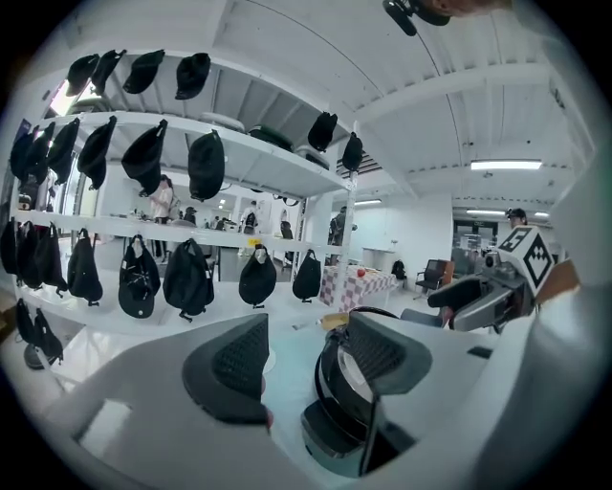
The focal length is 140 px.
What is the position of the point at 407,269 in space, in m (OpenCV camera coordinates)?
(2.799, 0.742, 3.569)

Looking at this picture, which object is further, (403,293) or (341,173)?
(341,173)

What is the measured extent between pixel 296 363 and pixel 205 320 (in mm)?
432

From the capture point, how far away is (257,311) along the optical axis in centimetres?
69.6

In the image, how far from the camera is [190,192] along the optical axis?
1.406ft

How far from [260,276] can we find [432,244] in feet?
14.377

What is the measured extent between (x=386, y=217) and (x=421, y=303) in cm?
266.1

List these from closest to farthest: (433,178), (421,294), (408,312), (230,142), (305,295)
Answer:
(230,142), (305,295), (408,312), (433,178), (421,294)

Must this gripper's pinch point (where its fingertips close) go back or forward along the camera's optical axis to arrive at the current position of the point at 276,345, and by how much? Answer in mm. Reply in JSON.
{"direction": "forward", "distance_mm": 348}

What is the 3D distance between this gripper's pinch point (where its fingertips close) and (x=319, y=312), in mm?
793

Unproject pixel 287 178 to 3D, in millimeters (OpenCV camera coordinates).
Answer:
(-135, -420, 887)

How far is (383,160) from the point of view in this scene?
7.291 ft

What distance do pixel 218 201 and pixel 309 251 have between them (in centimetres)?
574.3

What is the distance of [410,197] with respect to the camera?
3658 millimetres

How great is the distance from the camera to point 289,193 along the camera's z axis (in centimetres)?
126.4

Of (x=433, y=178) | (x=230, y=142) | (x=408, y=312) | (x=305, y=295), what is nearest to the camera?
(x=230, y=142)

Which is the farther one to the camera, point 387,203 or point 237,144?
point 387,203

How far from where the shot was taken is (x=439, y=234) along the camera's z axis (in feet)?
10.013

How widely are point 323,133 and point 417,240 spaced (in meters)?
4.085

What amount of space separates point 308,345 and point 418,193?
15.105ft

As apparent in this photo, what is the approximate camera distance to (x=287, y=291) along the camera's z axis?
1095mm

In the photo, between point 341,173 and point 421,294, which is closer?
point 421,294

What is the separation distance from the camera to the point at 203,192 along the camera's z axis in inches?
16.66

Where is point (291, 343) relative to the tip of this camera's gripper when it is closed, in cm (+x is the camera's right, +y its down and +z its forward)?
(-7.3, 32.7, 37.4)

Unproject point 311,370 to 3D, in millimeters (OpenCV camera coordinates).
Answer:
(9, 389, 355)

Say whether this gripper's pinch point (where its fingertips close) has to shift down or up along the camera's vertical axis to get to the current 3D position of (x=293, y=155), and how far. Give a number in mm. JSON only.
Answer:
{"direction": "up", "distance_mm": 476}

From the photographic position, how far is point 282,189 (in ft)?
3.825
